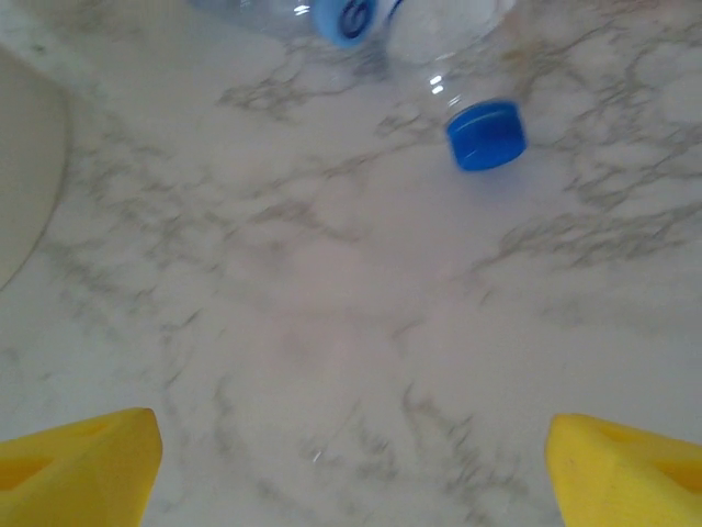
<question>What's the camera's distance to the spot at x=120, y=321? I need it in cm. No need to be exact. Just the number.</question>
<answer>27</answer>
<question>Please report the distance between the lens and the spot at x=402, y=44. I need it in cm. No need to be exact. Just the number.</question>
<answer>23</answer>
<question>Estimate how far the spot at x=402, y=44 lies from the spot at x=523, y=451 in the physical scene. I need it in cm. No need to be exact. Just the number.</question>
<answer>21</answer>
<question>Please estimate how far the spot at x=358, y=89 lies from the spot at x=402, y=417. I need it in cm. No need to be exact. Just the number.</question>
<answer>17</answer>
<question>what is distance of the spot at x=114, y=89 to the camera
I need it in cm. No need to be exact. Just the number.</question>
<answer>32</answer>
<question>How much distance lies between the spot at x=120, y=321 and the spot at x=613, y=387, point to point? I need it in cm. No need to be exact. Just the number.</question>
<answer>26</answer>
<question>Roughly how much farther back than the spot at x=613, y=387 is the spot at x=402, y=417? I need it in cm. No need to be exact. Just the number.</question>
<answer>3</answer>
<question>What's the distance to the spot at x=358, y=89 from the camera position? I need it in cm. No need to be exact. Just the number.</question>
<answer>24</answer>
